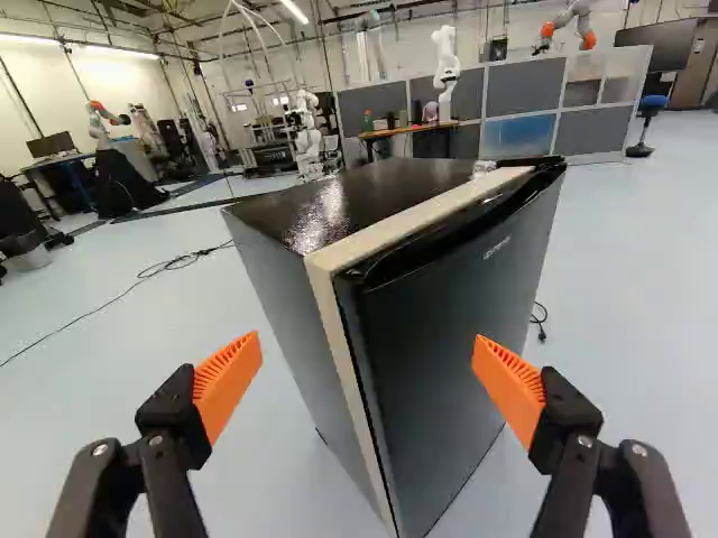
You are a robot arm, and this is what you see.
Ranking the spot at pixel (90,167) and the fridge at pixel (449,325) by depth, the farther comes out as the spot at pixel (90,167).
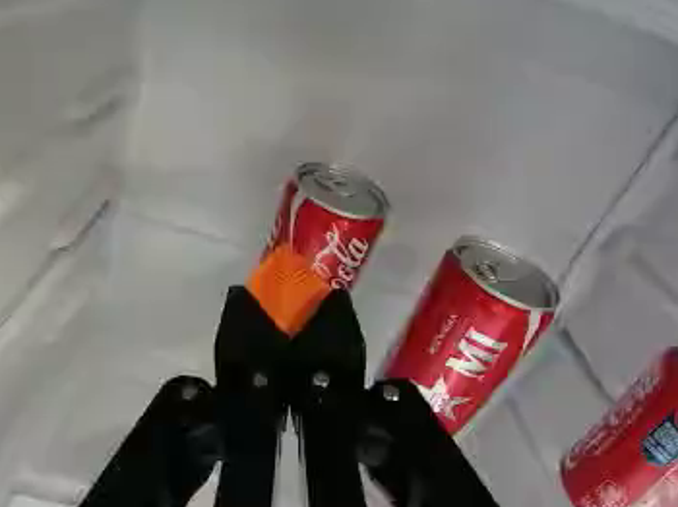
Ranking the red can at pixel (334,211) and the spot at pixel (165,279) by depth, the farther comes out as the spot at pixel (165,279).
